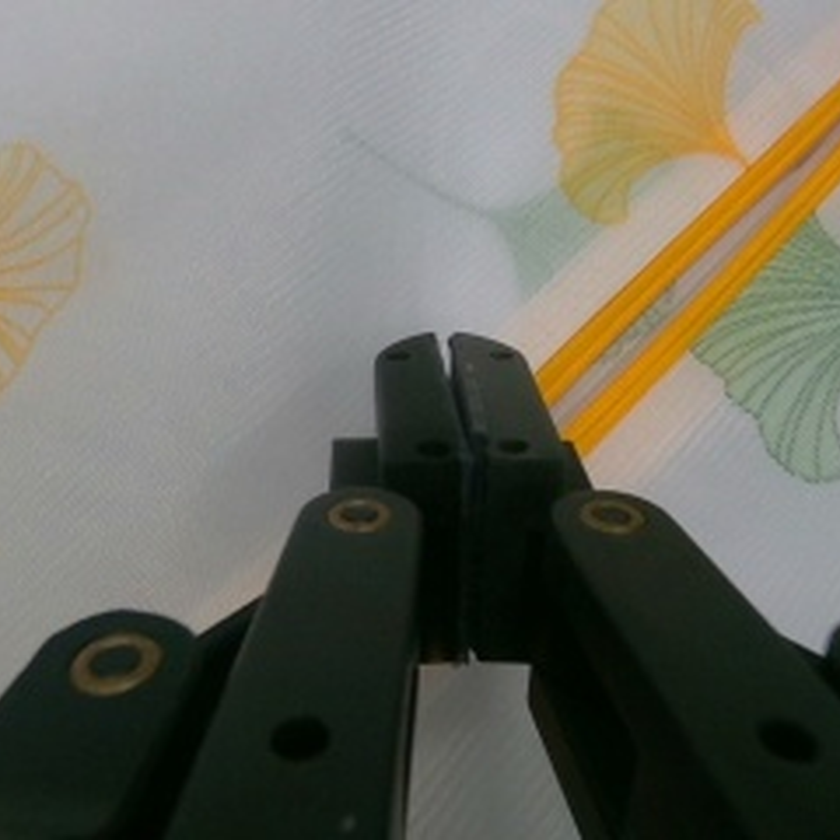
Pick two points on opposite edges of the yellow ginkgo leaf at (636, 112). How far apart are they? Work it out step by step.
Physical span ≈ 2.9 cm
Opposite edges: (558, 112), (722, 112)
Span in the image = 722 − 558 = 164 px
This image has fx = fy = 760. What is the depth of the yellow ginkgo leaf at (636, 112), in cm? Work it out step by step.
Distance = focal length × physical span ÷ span in the image = 760 × 2.9 ÷ 164 = 13.4 cm
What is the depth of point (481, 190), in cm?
12.6
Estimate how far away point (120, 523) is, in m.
0.109
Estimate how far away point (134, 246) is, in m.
0.120
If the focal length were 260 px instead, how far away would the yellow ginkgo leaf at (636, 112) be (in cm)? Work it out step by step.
Distance = focal length × physical span ÷ span in the image = 260 × 2.9 ÷ 164 = 4.6 cm
